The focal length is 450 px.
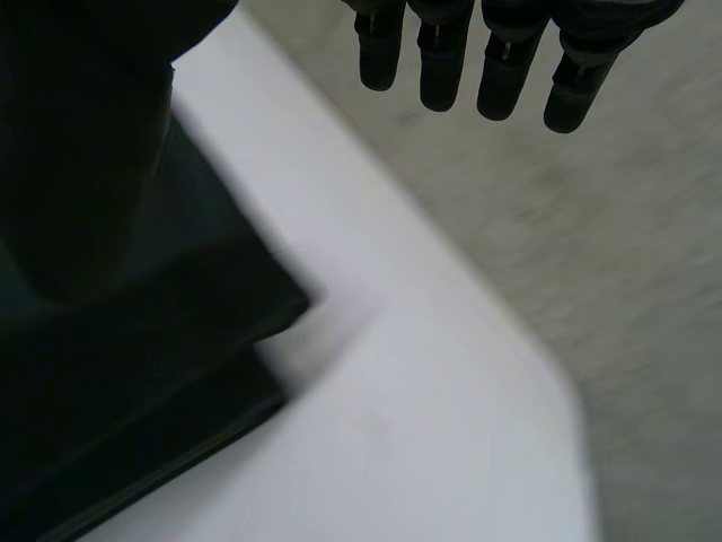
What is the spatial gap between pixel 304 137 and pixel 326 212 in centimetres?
12.3

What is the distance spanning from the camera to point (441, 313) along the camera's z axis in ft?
1.497

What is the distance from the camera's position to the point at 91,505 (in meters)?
0.158

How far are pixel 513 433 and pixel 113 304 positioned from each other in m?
0.347

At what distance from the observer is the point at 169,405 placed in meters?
0.201

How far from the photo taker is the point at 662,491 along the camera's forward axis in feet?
2.069

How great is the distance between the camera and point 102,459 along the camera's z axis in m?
0.169

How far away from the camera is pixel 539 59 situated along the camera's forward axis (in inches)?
20.72

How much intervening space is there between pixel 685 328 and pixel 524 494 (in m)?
0.364

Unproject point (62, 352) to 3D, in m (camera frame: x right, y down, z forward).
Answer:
(-0.123, 0.036, 0.184)

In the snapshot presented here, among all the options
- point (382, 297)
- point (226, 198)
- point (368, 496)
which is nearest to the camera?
point (368, 496)

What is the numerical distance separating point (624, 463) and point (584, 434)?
0.219 ft

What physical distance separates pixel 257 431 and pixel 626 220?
51.9cm

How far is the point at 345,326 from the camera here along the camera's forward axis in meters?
0.326

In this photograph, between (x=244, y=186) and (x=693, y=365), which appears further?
(x=693, y=365)

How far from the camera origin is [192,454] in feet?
0.633

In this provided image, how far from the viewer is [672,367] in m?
0.575

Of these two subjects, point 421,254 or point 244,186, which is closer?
point 244,186

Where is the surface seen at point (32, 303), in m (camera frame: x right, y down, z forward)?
(-0.138, 0.015, 0.187)

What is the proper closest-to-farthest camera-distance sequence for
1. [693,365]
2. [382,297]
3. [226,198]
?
[226,198] → [382,297] → [693,365]

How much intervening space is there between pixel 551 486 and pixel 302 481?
0.886 feet

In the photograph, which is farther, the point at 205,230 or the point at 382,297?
the point at 382,297

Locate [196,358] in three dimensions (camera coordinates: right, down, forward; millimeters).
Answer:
(-81, 46, 223)
